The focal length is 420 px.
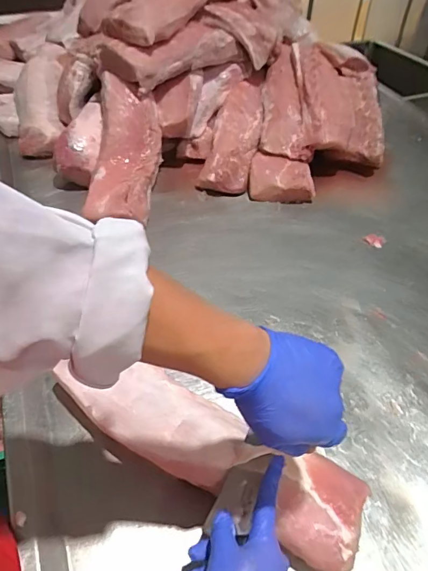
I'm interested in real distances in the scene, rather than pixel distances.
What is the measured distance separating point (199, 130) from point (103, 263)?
82.7 centimetres

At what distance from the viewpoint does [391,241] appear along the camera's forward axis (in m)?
0.87

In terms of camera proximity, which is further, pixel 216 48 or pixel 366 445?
pixel 216 48

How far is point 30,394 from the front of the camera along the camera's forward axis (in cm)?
59.1

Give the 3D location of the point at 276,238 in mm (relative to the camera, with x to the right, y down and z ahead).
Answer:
(126, -93, 851)

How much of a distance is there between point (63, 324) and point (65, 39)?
48.45 inches

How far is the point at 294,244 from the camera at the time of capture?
83.3 centimetres

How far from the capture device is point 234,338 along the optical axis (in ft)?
1.08

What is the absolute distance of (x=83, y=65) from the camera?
986mm

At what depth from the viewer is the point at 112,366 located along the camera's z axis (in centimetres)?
30.2

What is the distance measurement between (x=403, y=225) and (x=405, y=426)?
0.48 m

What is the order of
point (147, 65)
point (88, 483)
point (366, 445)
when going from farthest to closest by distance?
point (147, 65) > point (366, 445) > point (88, 483)

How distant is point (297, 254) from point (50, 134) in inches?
25.23

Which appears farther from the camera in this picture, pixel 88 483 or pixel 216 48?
pixel 216 48

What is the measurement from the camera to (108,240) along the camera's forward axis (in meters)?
0.27

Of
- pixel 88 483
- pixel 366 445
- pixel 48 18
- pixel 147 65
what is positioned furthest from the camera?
pixel 48 18

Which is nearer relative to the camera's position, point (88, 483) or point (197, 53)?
point (88, 483)

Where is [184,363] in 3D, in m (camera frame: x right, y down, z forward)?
(-0.022, 0.058, 0.315)

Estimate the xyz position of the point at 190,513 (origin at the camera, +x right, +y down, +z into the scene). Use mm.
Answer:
(-27, 263, 489)

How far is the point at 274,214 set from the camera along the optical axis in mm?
919

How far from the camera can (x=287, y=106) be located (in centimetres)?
99.7

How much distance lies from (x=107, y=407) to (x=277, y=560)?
0.26m

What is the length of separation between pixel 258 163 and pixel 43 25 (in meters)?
1.15
